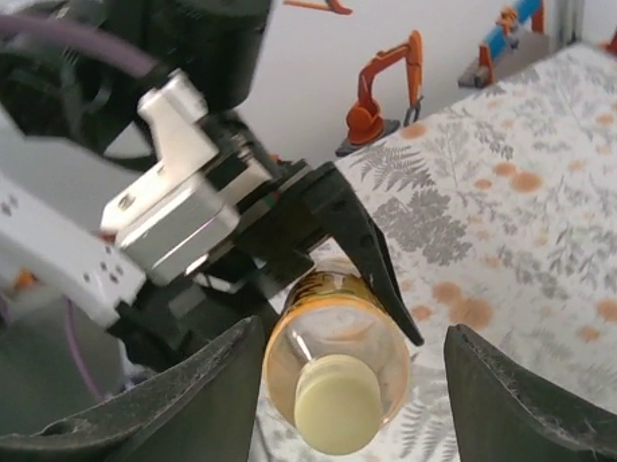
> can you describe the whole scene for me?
two dark gripper fingers stick up from the bottom edge, and a black and white robot gripper reaches in from the left with an orange-tinted object that has a pale end. below is a whitish cloth printed with grey fern leaves and orange spots. a small orange robot arm stands in the background against a grey surface.
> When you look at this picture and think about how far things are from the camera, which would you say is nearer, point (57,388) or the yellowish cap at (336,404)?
the yellowish cap at (336,404)
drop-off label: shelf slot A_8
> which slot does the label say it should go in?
it should go in shelf slot A_8.
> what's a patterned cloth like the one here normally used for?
covering a table
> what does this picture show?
a black and white robot gripper is holding an orange-tinted, rounded object with a pale yellowish end, seen from between two black fingers.
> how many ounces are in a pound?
there are 16 ounces in a pound.
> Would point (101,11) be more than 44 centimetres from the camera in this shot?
no
